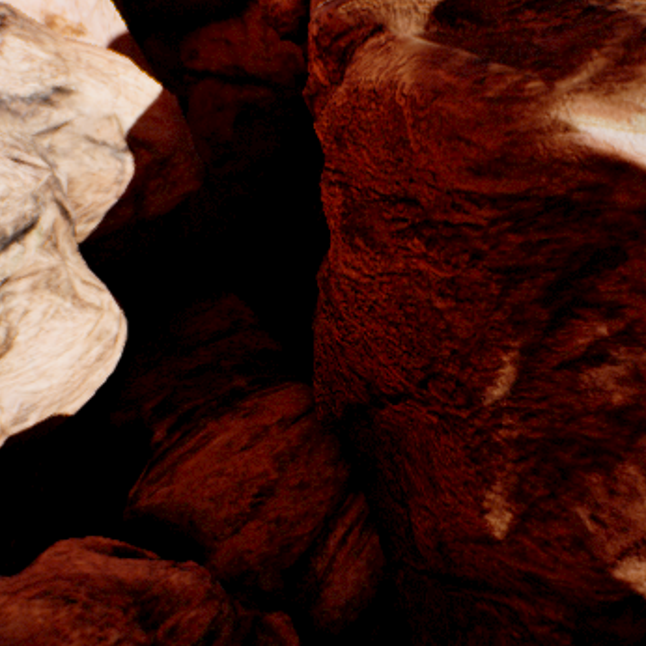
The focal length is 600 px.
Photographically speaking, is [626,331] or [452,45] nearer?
[626,331]

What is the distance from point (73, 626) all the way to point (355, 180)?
7.73m

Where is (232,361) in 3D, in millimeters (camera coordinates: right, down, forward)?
(-2403, 1136, 17432)

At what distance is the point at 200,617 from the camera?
7646 millimetres

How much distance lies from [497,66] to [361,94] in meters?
2.49

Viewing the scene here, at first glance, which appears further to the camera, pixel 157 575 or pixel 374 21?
pixel 374 21

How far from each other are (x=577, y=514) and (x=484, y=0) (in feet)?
31.5

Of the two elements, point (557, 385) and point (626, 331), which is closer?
point (626, 331)

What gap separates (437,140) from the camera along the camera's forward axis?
8.54 metres

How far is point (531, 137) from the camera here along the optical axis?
751cm

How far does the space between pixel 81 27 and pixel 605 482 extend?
1508 cm

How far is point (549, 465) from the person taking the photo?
832 centimetres

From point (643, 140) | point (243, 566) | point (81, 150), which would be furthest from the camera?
point (243, 566)

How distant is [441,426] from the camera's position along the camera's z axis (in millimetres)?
9499

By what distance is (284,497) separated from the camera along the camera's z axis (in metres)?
14.1

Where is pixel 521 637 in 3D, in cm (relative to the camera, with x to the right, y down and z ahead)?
(335, 528, 940)

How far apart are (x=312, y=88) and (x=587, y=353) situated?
808cm

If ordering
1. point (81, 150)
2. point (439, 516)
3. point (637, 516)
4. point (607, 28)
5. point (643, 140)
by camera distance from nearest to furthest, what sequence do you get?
point (643, 140), point (637, 516), point (607, 28), point (439, 516), point (81, 150)

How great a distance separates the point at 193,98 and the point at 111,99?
15.7 meters

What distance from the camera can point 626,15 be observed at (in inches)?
334

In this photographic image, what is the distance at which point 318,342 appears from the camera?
14.0 metres

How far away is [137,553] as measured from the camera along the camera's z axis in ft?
31.1

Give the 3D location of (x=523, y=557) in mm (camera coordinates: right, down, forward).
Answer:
(3203, 3721, 8933)
